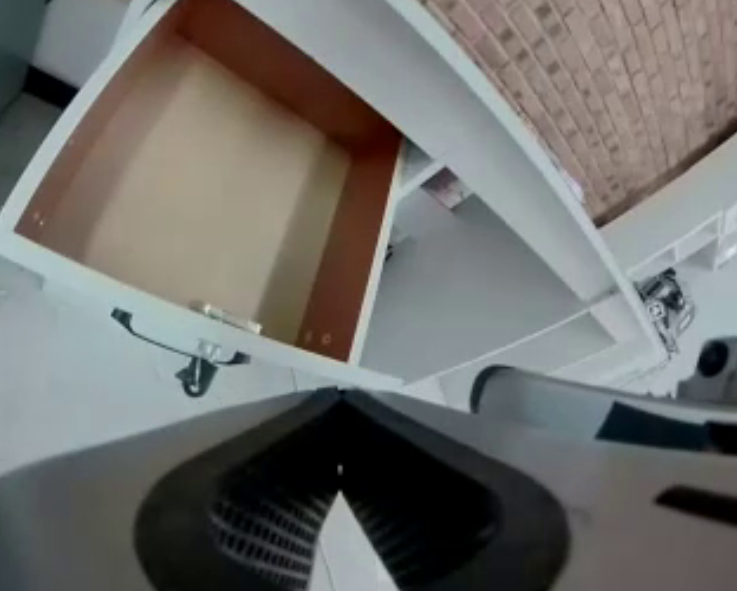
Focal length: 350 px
**Compare the depth of the surface at (x=131, y=145) and the drawer at (x=216, y=178); which is closer to the camera?**
the surface at (x=131, y=145)

**Estimate how far from the lens the surface at (x=126, y=83) is. In inches, please.**
9.4 inches

**The surface at (x=551, y=95) — depth, in inches?**
37.3 inches

**How far is the surface at (x=357, y=247) from me, looking through this camera, in inches?**
14.9 inches

